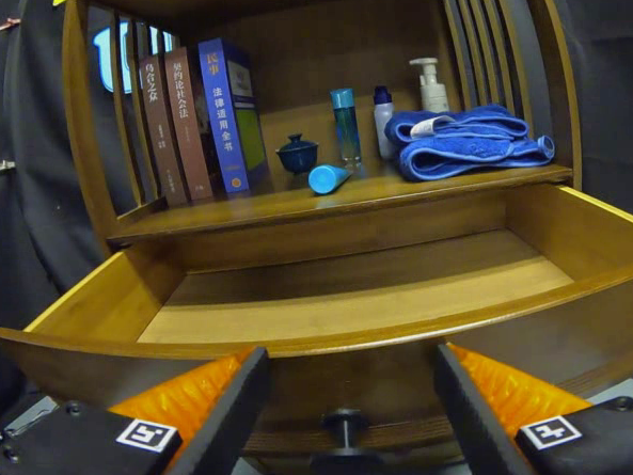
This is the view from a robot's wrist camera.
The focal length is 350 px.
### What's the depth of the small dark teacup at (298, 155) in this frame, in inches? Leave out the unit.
22.0

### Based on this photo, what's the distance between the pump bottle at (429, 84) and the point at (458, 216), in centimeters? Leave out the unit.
27.6

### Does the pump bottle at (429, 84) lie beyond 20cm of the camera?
yes

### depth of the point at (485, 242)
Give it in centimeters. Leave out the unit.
43.3

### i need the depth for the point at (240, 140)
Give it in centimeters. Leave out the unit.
52.7

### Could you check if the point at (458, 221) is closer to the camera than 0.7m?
yes

